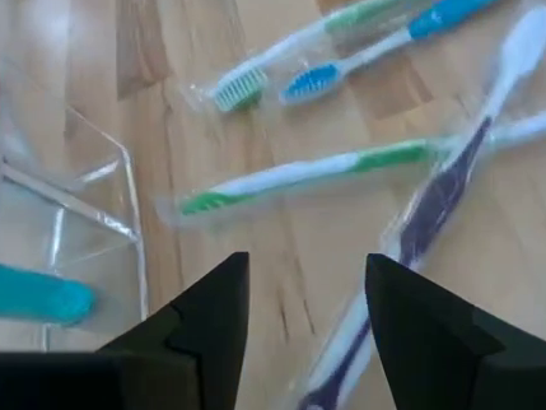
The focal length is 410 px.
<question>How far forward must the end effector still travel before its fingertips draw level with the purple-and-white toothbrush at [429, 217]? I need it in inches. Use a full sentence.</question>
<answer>For the fingertips to be even with the purple-and-white toothbrush at [429, 217], the arm must advance 1.3 in.</answer>
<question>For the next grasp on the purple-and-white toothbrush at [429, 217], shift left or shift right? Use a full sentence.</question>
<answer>To reach the purple-and-white toothbrush at [429, 217], the hand has to go right.</answer>
